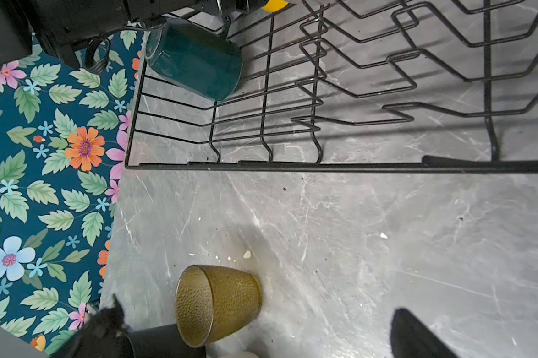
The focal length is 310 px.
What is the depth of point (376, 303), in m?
0.263
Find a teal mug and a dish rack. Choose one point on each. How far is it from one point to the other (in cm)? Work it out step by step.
Teal mug: at (194, 57), depth ≈ 38.5 cm
Dish rack: at (466, 63), depth ≈ 24.5 cm
Gap in the image plane ≈ 24.4 cm
Depth gap = 38.5 - 24.5 = 14.0 cm
Straight-line distance = √(gap in the image plane² + depth gap²) = √(24.4² + 14.0²) = 28.1 cm
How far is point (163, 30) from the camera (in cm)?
36.7
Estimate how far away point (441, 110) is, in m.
0.253
